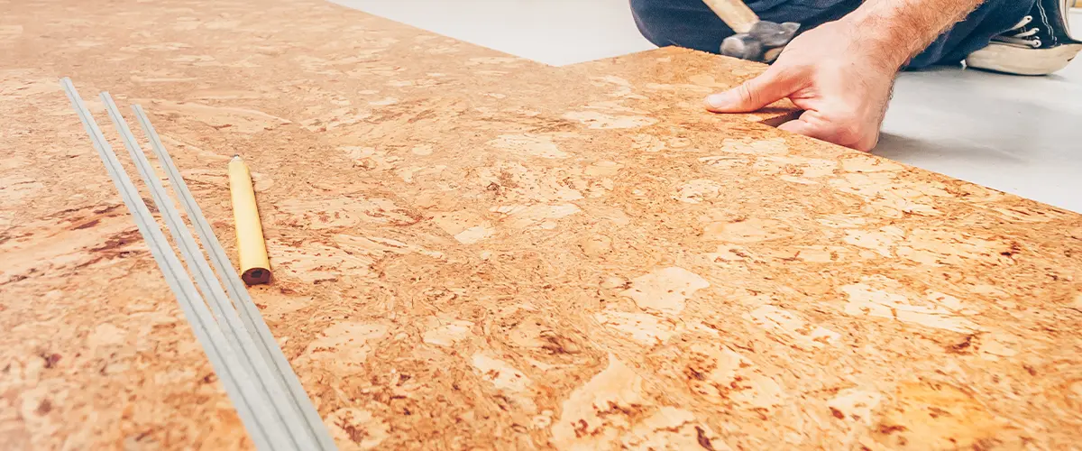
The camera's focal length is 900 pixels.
1. Depth of the yellow pencil from the viewer, in cm?
It's about 69.3 centimetres away.
